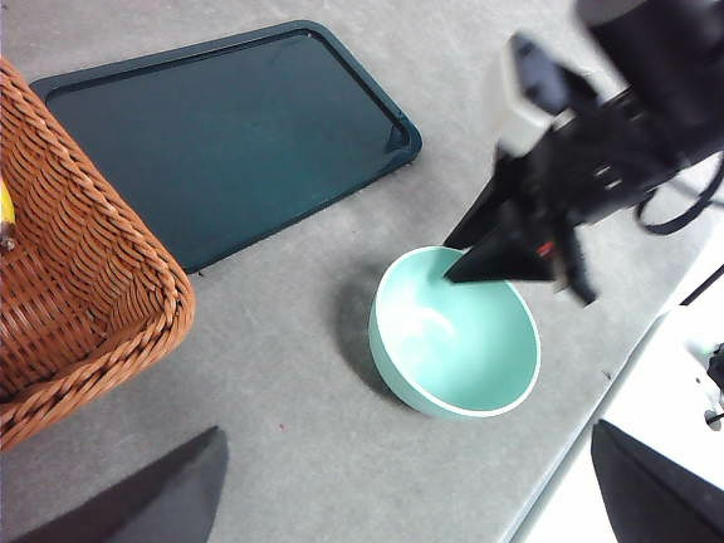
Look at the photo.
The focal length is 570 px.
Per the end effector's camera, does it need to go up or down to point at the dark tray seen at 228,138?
up
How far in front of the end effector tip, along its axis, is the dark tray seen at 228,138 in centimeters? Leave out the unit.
33.0
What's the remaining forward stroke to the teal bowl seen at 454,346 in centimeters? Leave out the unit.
27.7
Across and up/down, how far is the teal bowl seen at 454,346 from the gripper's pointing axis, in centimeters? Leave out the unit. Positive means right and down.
(3.0, 10.6)
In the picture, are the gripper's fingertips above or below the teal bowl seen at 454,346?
Below.
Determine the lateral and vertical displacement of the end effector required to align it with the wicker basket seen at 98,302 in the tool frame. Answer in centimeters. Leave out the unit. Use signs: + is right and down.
(-16.9, 3.7)
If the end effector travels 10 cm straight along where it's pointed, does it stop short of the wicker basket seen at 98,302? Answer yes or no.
Yes.
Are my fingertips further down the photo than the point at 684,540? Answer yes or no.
No.
